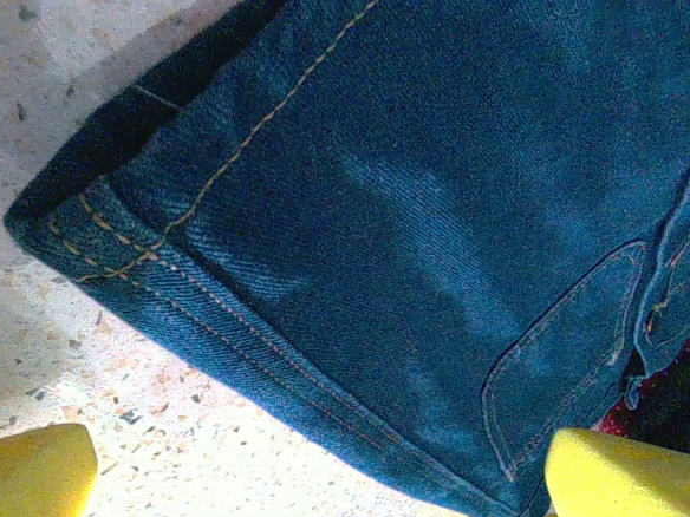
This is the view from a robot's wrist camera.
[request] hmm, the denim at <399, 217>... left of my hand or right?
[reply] Right
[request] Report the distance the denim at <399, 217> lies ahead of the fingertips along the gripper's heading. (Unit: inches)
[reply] 2.1 inches
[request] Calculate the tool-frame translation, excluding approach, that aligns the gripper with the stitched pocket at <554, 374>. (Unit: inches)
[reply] Right 5.4 inches and down 3.8 inches
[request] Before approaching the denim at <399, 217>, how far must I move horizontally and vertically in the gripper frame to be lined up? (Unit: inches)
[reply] Right 0.9 inches and up 1.2 inches
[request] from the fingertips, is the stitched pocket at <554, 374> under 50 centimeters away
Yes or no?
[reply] Yes
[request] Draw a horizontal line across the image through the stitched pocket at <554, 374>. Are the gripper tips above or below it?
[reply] Below
